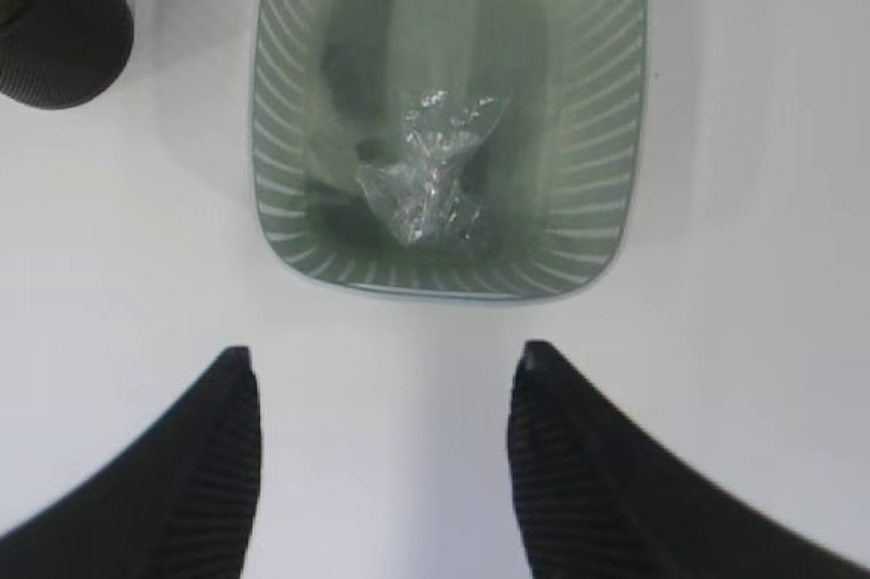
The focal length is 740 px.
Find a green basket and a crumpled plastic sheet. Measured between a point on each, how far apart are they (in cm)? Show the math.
Green basket: pixel (295, 116), depth ≈ 36.1 cm
Crumpled plastic sheet: pixel (428, 167), depth ≈ 34.4 cm
Gap in the image plane ≈ 6.8 cm
Depth gap = 36.1 − 34.4 = 1.7 cm
Distance = √(gap in the image plane² + depth gap²) = √(6.8² + 1.7²) = 7.0 cm
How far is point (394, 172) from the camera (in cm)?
35.7
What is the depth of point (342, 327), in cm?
37.3
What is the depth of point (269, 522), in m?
0.364
